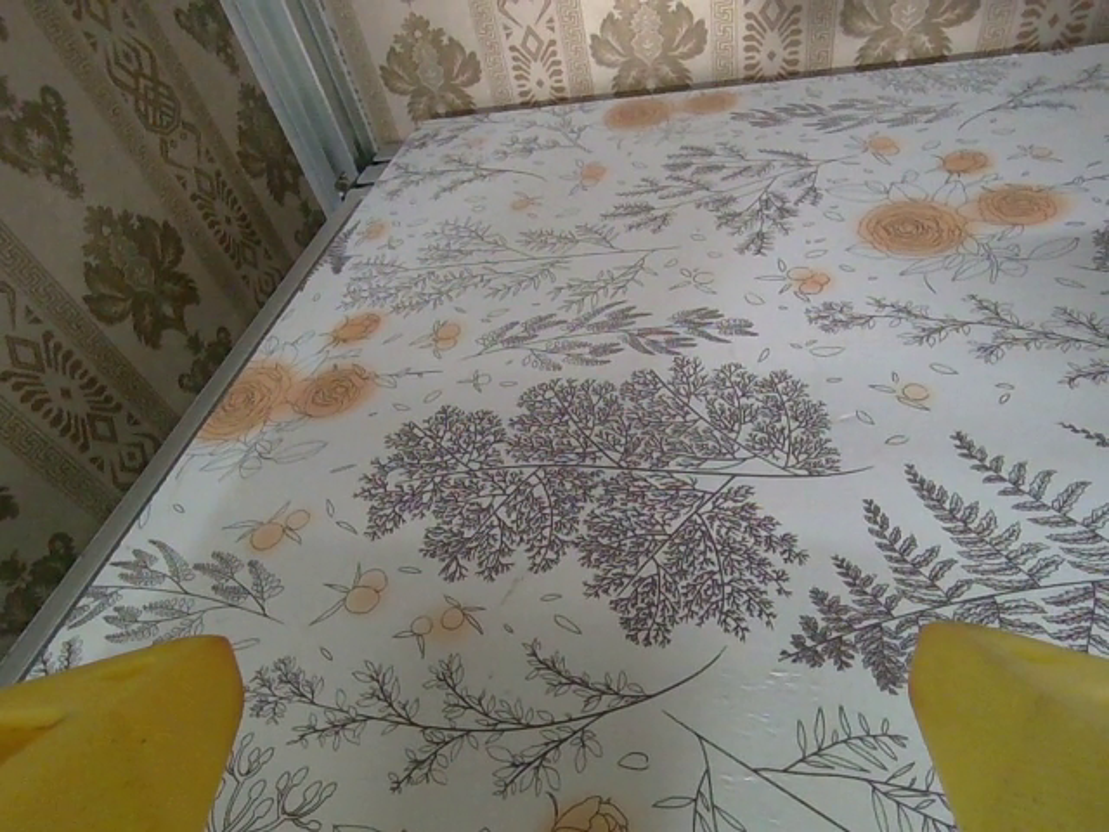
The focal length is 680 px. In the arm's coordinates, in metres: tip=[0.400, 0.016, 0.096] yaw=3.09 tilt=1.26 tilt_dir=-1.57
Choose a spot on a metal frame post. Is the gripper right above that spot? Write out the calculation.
Metal frame post: at (295, 87)
Spot straight below the gripper: (635, 827)
Error right in the image ≈ -0.174 m
Error up in the image ≈ 0.403 m
Image right, in the arm's axes = (cos(yaw), sin(yaw)) = (cos(3.09), sin(3.09)) = (-0.999, 0.052)
Image up, in the arm's axes = (-sin(yaw), cos(yaw)) = (-0.052, -0.999)
Move = error right × image right + error up × image up = -0.174 × (-0.999, 0.052) + 0.403 × (-0.052, -0.999) = (0.153, -0.412) m
New position = tip + move = (0.400, 0.016) + (0.153, -0.412) = (0.553, -0.396) m
Length of the move = √(0.153² + (-0.412)²) = 0.439 m
Lined up (within 0.02 m)? 0.439 ≥ 0.02, so no
